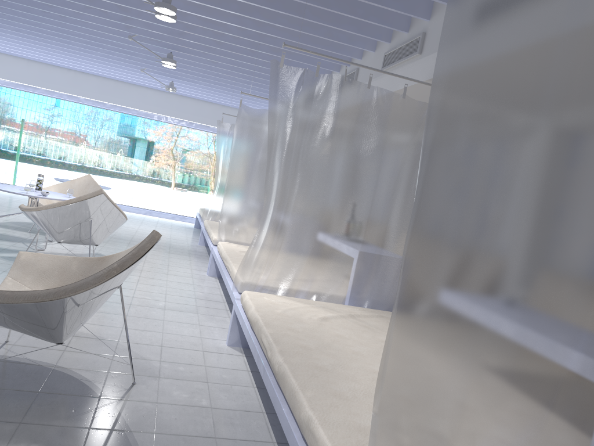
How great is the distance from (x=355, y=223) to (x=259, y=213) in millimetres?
2226

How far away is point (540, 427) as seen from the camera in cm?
136

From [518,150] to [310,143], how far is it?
221 cm

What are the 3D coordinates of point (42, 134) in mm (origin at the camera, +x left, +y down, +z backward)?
(5551, -1926, -11200)

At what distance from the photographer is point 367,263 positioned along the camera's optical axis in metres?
3.56

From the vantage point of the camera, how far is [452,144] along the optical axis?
3.89 ft

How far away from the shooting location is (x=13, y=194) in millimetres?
9214

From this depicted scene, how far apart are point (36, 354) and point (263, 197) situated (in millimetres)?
3249

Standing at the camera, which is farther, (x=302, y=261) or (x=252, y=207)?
(x=252, y=207)

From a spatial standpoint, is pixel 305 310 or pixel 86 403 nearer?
pixel 86 403

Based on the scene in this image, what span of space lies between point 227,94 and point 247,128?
369 centimetres

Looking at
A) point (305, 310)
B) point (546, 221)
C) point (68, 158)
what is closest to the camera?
point (546, 221)

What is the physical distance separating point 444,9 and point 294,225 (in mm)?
1787

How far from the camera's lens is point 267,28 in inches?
189

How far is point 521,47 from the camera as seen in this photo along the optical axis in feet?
3.96

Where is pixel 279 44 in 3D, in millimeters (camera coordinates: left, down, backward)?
(173, -1798, -5186)

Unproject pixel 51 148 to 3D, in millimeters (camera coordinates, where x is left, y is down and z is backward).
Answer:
(5372, -1621, -11275)

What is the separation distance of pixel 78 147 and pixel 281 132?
30.9 ft

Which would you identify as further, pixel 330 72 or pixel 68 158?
pixel 68 158

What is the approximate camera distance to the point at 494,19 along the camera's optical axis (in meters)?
1.17

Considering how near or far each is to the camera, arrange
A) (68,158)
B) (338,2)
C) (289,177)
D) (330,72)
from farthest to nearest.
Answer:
(68,158) → (330,72) → (338,2) → (289,177)

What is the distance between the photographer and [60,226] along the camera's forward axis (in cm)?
444

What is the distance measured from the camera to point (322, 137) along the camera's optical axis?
3371 millimetres
